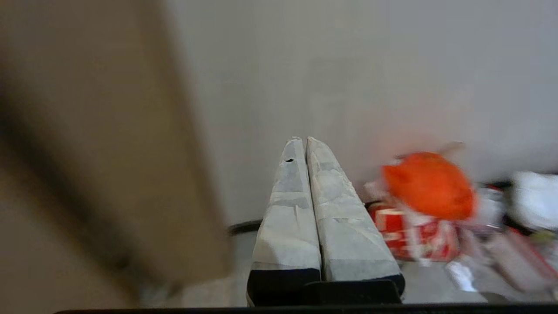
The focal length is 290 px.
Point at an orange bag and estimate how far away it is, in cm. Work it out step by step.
Location: (427, 181)
Edge pixels: (382, 170), (473, 196)
Size in the image = √((473 − 382)² + (196 − 170)²) = 95 px
Actual size ≈ 23.0 cm
Depth = focal length × actual size ÷ size in the image = 290 × 23.0 ÷ 95 = 70.2 cm
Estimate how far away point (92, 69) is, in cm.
38.1
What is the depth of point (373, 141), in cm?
78.2
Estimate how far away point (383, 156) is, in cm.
83.3
